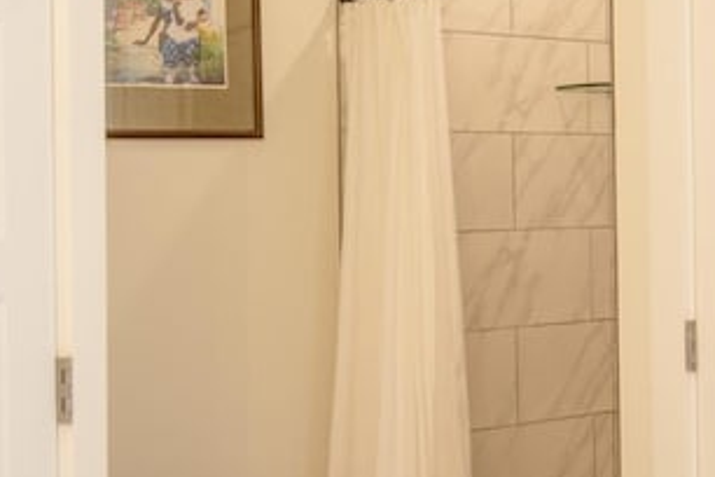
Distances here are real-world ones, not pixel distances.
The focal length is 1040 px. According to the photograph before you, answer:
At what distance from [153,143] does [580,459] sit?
68.0 inches

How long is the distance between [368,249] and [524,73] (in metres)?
0.91

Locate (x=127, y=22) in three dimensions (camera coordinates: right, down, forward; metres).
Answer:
(-0.61, -0.58, 2.78)

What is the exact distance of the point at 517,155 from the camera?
3316mm

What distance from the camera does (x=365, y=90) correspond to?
286cm

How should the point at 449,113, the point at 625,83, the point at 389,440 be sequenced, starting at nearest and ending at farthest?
the point at 625,83 → the point at 389,440 → the point at 449,113

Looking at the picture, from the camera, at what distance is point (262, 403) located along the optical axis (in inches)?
119

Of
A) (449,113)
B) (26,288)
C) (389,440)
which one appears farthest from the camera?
(449,113)

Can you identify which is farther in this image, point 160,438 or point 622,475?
point 160,438

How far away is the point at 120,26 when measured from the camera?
277cm

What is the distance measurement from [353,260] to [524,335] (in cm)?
76

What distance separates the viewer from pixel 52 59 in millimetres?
1481

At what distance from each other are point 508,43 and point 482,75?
0.49 ft

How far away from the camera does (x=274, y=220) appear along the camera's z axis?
9.94 feet

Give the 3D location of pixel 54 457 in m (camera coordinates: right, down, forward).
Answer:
(-0.43, 0.31, 1.49)

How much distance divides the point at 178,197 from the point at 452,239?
77 centimetres

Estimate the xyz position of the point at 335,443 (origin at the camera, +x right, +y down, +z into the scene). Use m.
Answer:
(-0.06, 0.56, 2.87)

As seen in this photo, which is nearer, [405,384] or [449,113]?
[405,384]

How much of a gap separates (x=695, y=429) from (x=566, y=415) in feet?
4.85

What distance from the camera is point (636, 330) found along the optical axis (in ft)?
6.77

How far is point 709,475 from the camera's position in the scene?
1.92 metres

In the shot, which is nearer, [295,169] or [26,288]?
[26,288]

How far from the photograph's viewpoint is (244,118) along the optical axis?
2.96 metres
